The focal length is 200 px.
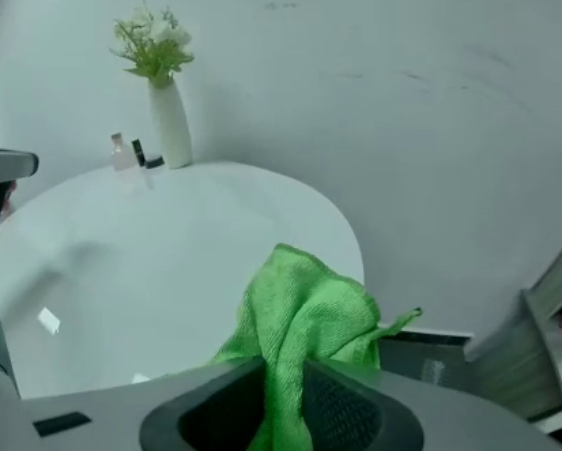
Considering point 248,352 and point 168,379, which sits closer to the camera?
point 168,379

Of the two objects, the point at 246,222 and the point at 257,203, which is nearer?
the point at 246,222

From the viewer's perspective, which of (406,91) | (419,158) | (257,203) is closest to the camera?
(257,203)

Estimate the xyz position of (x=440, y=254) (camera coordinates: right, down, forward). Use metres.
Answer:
(0.463, 0.068, 0.502)

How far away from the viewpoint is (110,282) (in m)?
0.169

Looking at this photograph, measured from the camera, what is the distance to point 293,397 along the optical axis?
8.8 centimetres

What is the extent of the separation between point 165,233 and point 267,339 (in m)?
0.191

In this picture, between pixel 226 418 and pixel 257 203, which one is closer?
pixel 226 418

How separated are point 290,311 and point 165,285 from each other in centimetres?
11.9

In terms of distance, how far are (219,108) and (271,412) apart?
0.568 m

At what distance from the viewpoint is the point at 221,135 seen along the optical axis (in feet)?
1.670

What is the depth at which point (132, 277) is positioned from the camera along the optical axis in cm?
17.4

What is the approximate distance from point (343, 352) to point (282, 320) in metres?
0.042

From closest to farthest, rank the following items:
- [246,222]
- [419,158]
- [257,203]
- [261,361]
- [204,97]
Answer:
[261,361] < [246,222] < [257,203] < [419,158] < [204,97]

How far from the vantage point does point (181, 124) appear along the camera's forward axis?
1.347 ft

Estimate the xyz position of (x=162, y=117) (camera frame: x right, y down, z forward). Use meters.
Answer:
(-0.241, -0.228, 0.380)

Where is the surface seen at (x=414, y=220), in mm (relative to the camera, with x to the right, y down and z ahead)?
(346, -24, 481)

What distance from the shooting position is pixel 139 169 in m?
0.496

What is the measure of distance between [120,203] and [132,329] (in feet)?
0.954

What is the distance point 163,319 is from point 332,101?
47.0cm

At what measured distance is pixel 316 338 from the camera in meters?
0.106

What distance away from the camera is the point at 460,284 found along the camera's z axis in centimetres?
52.6

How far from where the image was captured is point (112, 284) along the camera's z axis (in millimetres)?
167
